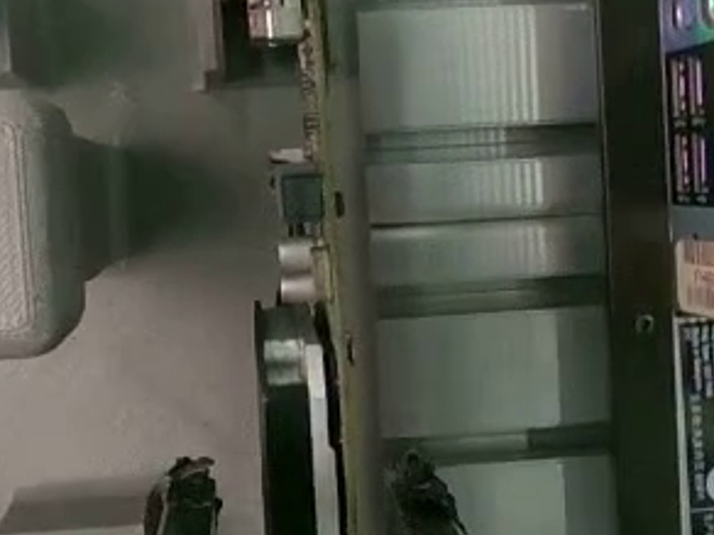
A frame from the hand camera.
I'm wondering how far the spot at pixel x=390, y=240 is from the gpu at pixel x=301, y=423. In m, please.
Approximately 0.092 m

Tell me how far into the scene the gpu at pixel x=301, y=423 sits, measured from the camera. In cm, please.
Approximately 16.9 cm

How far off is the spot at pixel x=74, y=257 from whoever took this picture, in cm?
Approximately 10.5 cm

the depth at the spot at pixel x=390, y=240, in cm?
Approximately 25.3 cm

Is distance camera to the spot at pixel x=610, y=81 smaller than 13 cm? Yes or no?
No

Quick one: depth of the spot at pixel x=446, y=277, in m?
Approximately 0.255 m

